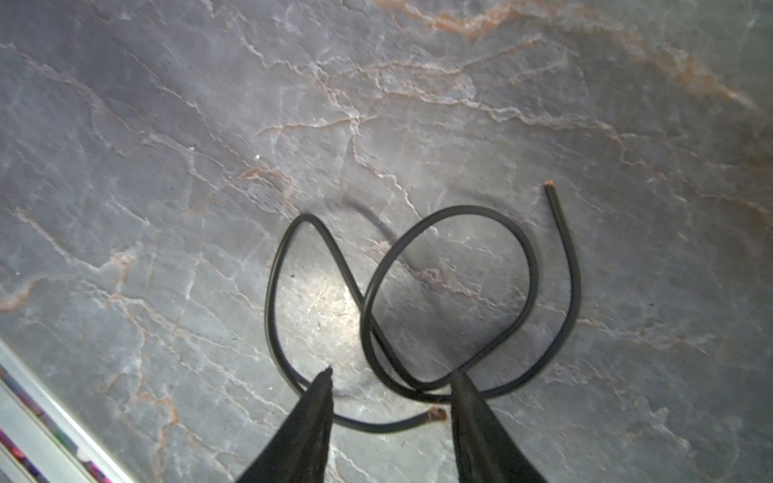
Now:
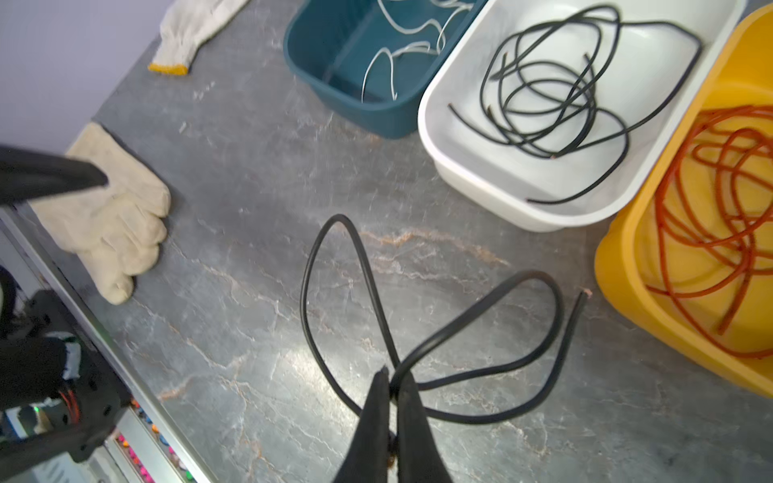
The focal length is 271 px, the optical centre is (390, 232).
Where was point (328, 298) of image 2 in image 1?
[302, 149]
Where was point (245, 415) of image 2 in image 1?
[144, 356]
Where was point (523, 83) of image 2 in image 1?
out of view
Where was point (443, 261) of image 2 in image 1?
[582, 84]
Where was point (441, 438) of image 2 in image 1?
[519, 436]
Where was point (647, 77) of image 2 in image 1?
out of view
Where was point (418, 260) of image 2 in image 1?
[521, 77]
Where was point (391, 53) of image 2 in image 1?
out of view
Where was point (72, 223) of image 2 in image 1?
out of view
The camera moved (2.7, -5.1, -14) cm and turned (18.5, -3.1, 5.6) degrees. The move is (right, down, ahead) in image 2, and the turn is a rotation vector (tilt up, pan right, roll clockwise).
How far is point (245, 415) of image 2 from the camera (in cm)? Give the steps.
Same point in image 1: (144, 356)
Lens distortion: small, but non-square pixels can throw off triangulation
Depth ≈ 25.6 cm
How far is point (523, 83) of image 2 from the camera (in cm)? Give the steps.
Same point in image 1: out of view, so can't triangulate
Depth ≈ 27.1 cm
